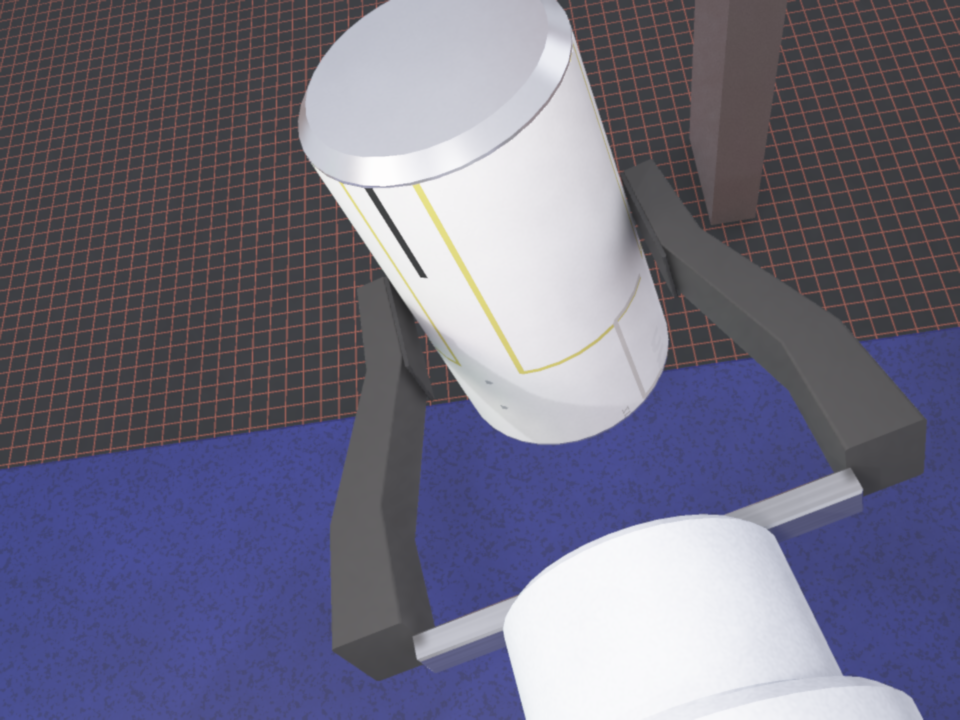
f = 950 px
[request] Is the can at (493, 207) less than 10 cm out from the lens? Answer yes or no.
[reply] no
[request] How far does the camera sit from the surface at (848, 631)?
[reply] 41.6 cm
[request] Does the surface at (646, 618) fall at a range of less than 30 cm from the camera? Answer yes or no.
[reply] yes
